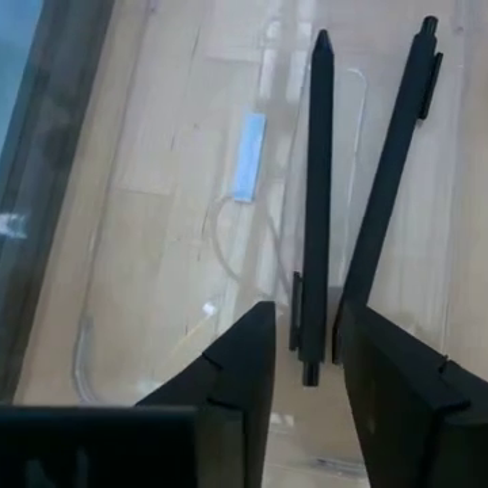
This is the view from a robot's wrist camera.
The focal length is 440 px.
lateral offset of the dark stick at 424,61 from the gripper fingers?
right: 5.4 centimeters
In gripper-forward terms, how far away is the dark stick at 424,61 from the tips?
10.2 centimeters
